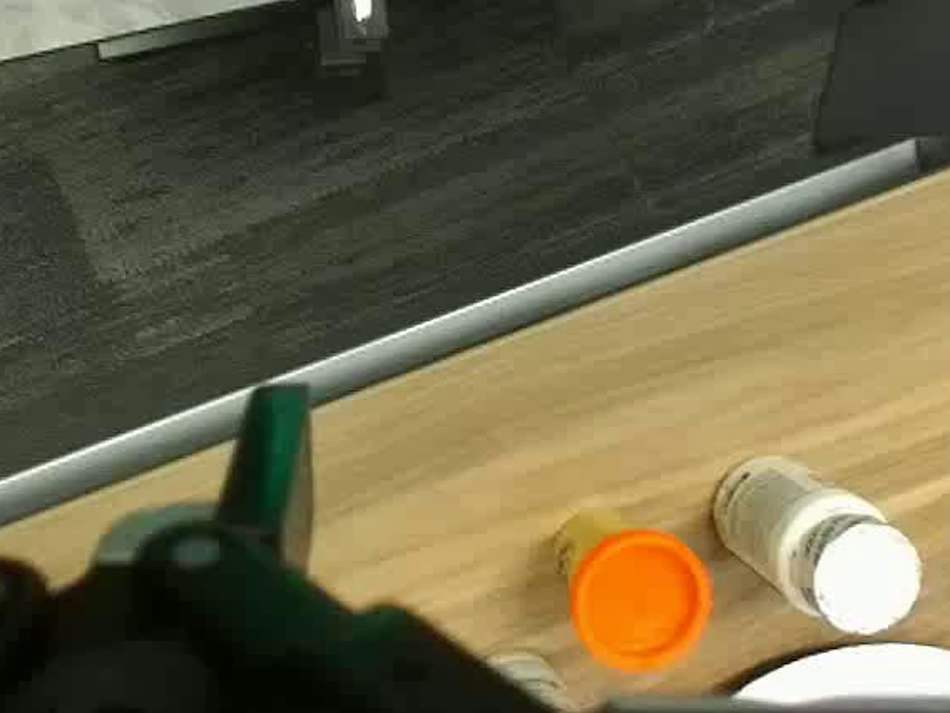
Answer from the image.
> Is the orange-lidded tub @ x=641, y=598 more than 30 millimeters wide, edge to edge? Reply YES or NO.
YES
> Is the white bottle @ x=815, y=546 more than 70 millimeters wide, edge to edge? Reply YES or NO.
NO
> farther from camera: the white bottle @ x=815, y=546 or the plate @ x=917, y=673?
plate
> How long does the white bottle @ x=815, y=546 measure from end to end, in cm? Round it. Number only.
9
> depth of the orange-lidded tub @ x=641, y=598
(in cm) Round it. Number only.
45
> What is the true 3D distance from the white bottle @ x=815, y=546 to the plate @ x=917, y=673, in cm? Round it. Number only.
11
